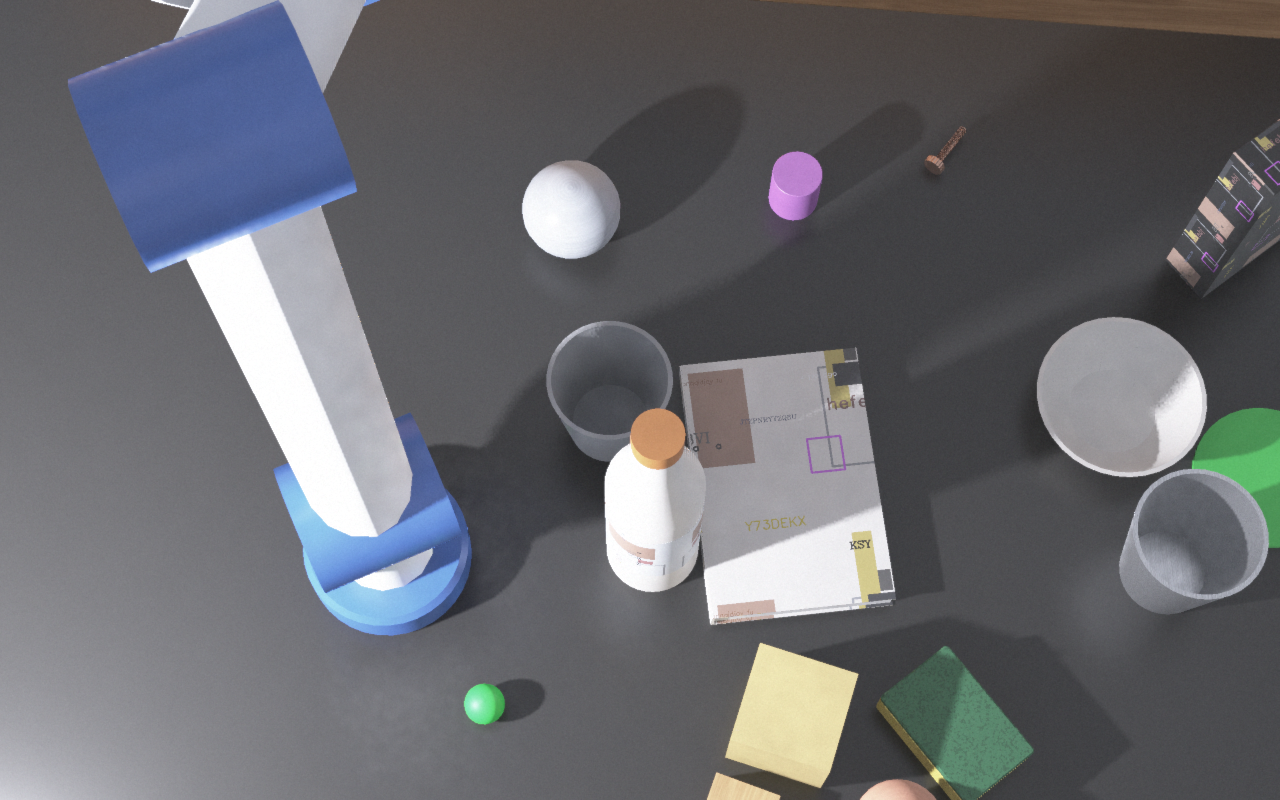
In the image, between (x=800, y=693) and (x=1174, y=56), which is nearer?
(x=800, y=693)

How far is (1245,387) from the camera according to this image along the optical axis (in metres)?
1.350

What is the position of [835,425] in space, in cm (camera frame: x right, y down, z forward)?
(13.0, 1.7, 132.0)

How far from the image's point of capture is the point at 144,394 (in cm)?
134.3

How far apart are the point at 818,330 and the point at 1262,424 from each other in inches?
11.95

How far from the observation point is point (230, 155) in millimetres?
752

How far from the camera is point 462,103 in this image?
141.9 cm

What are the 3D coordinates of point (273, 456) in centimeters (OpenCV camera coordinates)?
(-24.4, 3.8, 132.9)

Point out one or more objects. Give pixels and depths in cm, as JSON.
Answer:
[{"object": "cup", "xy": [607, 384], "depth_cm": 134.2}, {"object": "sponge", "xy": [954, 727], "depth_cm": 124.0}]

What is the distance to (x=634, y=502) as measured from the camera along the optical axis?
1.152 metres

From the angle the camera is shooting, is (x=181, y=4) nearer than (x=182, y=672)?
Yes

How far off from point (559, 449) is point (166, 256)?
580mm

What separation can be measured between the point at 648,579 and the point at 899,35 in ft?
1.485

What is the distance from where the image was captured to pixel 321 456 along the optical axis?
1031 millimetres

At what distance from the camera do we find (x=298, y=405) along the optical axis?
38.06 inches

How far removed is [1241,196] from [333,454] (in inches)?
23.58

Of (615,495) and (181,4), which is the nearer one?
(181,4)

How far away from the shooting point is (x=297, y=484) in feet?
3.786
